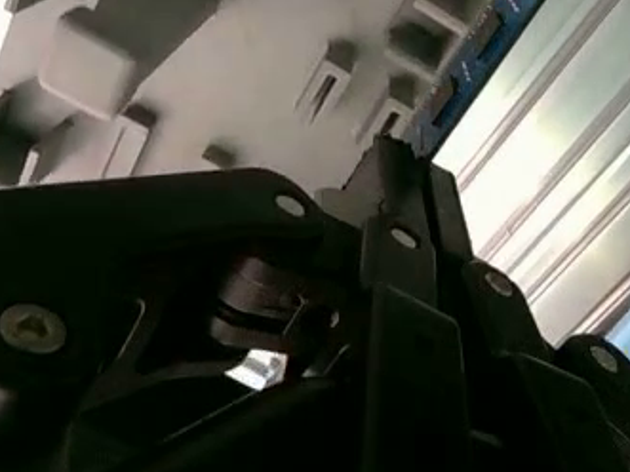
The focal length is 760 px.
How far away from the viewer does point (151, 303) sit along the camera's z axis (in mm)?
101

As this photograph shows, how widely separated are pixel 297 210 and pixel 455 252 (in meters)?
0.034

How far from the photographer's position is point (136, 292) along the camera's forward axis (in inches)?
3.80

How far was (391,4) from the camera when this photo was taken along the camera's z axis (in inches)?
14.45

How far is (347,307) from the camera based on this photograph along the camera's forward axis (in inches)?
4.31

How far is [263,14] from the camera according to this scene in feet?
1.235

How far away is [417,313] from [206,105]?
1.052 ft

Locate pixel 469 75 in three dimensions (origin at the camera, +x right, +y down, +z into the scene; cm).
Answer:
(3.4, -3.5, 16.4)

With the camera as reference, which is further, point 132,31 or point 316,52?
point 316,52

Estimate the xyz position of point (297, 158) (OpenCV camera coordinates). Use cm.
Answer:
(-0.9, -4.2, 41.3)

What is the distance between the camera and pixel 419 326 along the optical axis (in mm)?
98

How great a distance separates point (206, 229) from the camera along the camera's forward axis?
0.334 ft

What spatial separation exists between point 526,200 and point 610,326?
10.2 cm

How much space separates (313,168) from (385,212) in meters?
0.279

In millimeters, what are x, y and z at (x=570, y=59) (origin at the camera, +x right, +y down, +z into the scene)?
(129, -89, 375)

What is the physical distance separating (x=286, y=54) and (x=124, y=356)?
0.306 metres

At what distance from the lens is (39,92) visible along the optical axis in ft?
1.348

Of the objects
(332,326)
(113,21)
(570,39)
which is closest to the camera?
(332,326)

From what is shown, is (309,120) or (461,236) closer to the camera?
(461,236)

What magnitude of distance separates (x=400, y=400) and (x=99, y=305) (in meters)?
0.034

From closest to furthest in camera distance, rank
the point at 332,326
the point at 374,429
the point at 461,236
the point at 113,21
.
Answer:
the point at 374,429, the point at 332,326, the point at 461,236, the point at 113,21

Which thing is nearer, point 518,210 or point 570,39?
point 570,39

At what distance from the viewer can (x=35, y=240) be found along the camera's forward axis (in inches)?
3.38
